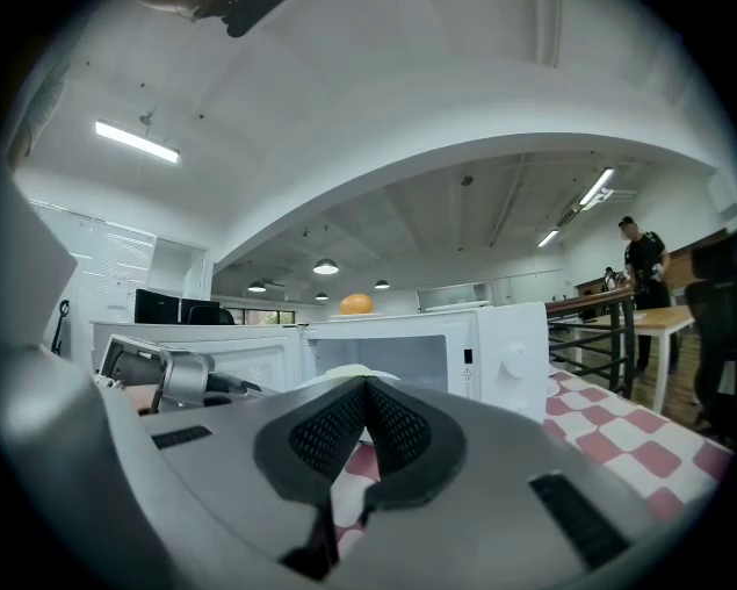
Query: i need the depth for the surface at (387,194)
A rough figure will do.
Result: 318 cm, roughly.
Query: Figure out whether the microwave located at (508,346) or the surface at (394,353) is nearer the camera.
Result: The microwave located at (508,346) sits closer.
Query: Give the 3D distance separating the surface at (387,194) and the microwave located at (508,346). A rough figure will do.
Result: It comes to 364 cm.
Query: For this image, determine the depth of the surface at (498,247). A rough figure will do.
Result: 511 cm.
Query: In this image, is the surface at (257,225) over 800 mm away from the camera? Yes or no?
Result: yes
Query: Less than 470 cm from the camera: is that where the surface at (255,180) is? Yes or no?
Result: yes
